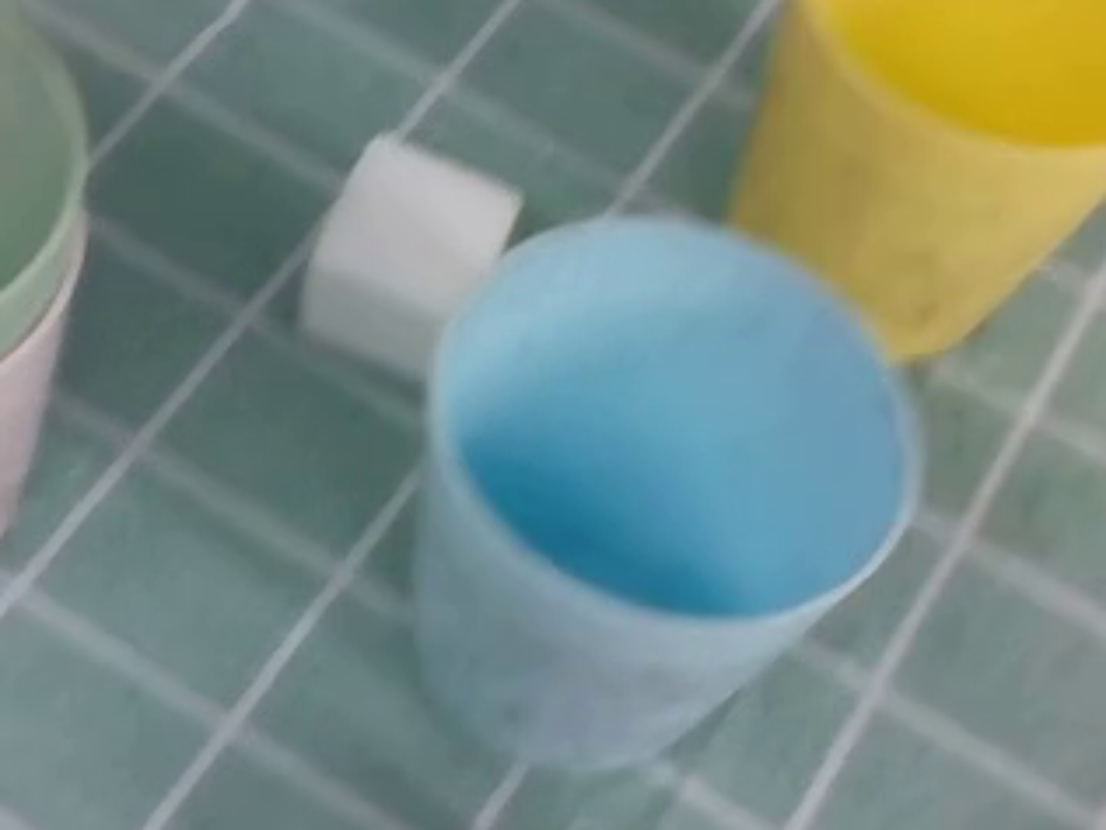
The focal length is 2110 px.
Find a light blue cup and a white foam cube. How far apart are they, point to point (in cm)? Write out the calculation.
Light blue cup: pixel (673, 446), depth ≈ 40.4 cm
White foam cube: pixel (418, 229), depth ≈ 43.3 cm
Gap in the image plane ≈ 6.6 cm
Depth gap = 43.3 − 40.4 = 2.9 cm
Total distance = √(gap in the image plane² + depth gap²) = √(6.6² + 2.9²) = 7.2 cm
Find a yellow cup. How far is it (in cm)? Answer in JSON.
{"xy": [995, 26], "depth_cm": 44.6}
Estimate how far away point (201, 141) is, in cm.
48.3
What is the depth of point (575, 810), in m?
0.415
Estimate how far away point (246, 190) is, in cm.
47.8
